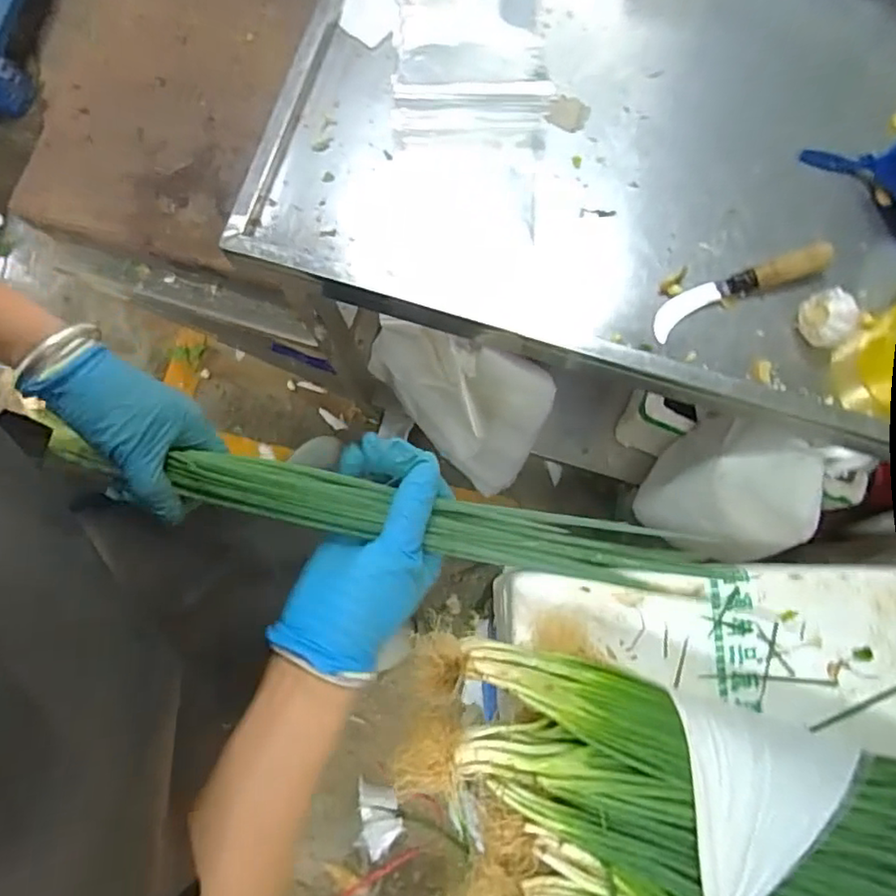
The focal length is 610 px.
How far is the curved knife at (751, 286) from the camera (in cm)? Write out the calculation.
Opposite edges: (651, 327), (831, 246)
Real span across the line of sight ≈ 19.0 cm
Apparent span = √((831 − 651)² + (327 − 246)²) = 197 px
Depth = focal length × real span / apparent span = 610 × 19.0 / 197 = 58.8 cm
